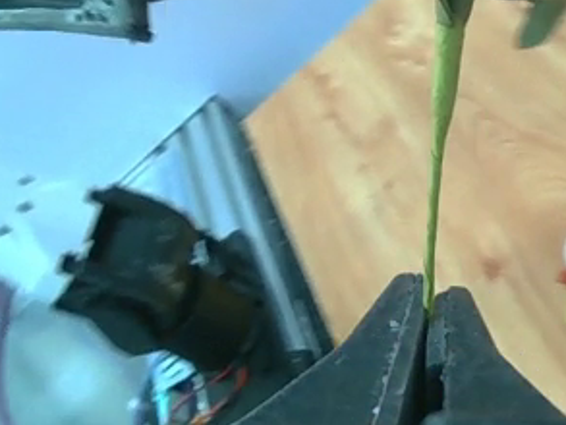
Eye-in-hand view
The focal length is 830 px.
<question>So how far away from us is the point at [252, 180] in this picture? Answer in cm.</question>
<answer>73.6 cm.</answer>
<question>So how far away from us is the point at [402, 400] in this picture? Answer in cm.</question>
<answer>9.1 cm.</answer>
<question>So how far away from us is the point at [43, 143] in this picture? Answer in cm.</question>
<answer>85.0 cm.</answer>
<question>So how far away from us is the point at [501, 60] in this picture? Answer in cm.</question>
<answer>59.1 cm.</answer>
<question>So how far away from us is the point at [439, 395] in this picture? Answer in cm.</question>
<answer>9.1 cm.</answer>
